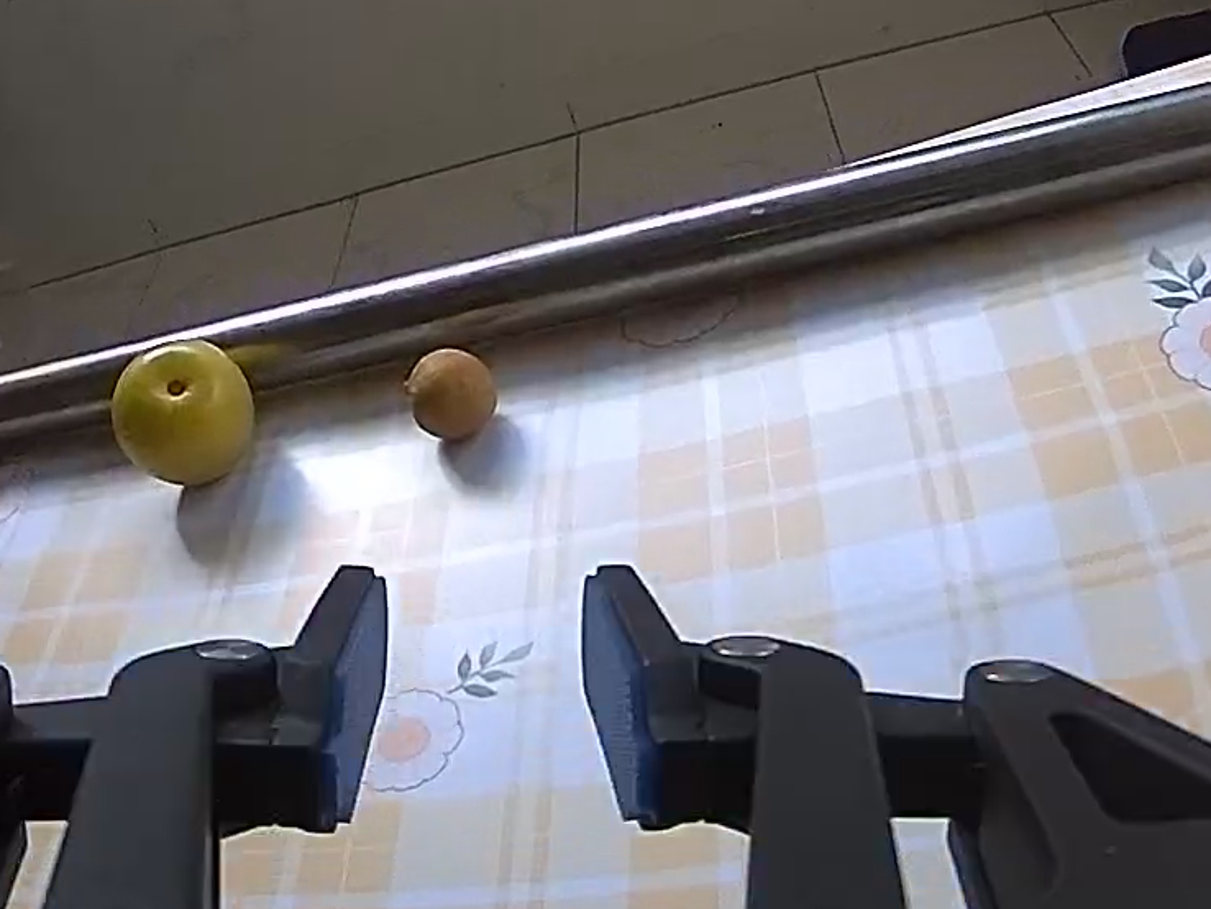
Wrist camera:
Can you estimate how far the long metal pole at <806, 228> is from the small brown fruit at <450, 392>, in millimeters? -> The distance from the small brown fruit at <450, 392> to the long metal pole is 119 mm.
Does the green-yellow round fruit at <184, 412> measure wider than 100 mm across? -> no
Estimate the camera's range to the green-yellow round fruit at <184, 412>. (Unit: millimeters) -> From the lens, the green-yellow round fruit at <184, 412> is about 378 mm away.
